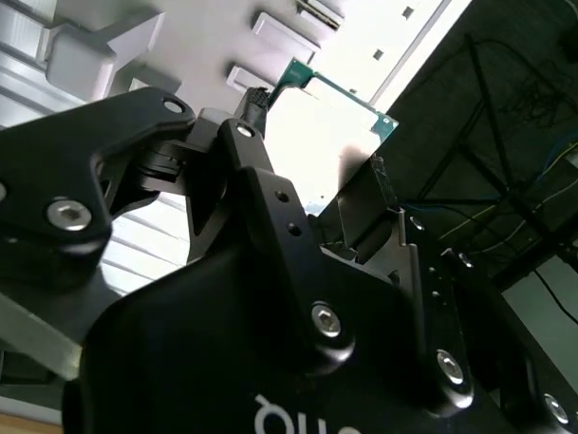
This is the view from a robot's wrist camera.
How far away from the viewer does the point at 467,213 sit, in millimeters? 1438 mm
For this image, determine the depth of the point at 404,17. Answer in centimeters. 31.7 cm
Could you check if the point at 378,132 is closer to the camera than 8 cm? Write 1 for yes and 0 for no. 0
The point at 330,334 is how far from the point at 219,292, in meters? 0.022 m
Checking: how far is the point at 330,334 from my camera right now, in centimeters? 6.6 cm
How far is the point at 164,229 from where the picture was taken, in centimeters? 43.4 cm
